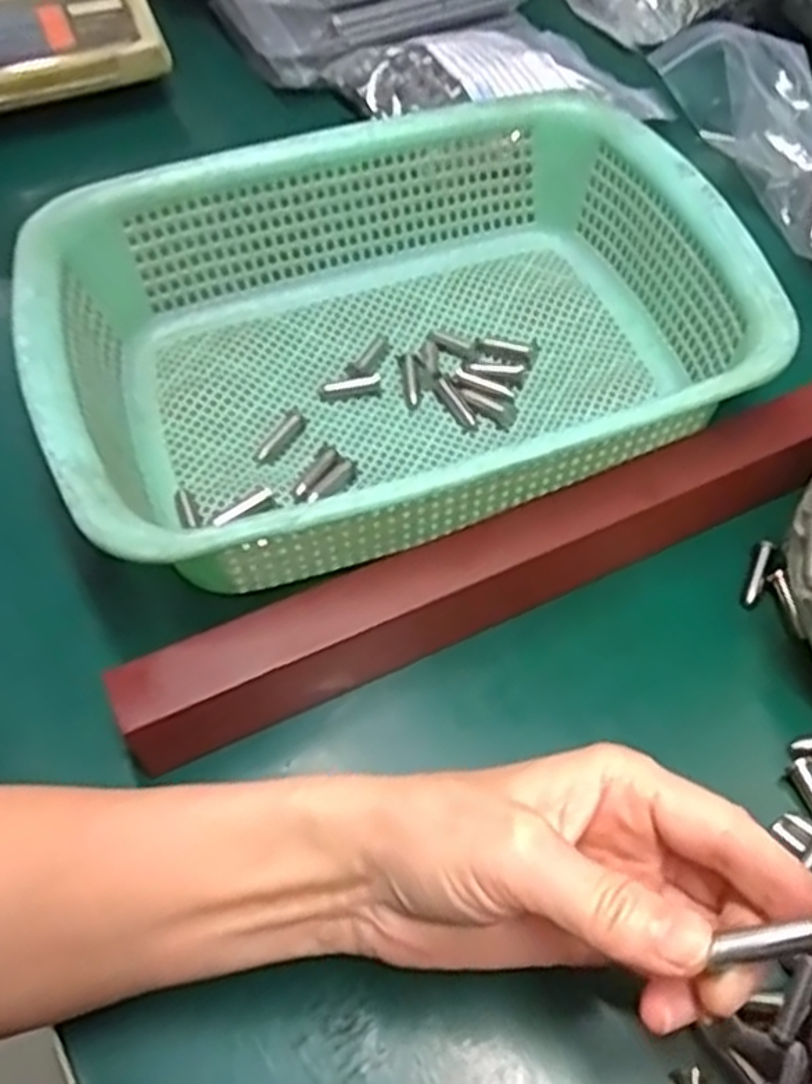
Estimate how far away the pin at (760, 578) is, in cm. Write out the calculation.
Opposite edges: (767, 539), (746, 609)
Physical size ≈ 3.1 cm
Size in pixels = √((767 − 746)² + (609 − 539)²) = 73 px
Focal length ≈ 940 px
Depth = focal length × physical size ÷ size in pixels = 940 × 3.1 ÷ 73 = 39.9 cm
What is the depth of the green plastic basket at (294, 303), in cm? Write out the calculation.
Opposite edges: (29, 425), (756, 244)
Physical size ≈ 33.9 cm
Size in pixels = √((756 − 29)² + (425 − 244)²) = 749 px
Depth = focal length × physical size ÷ size in pixels = 940 × 33.9 ÷ 749 = 42.5 cm
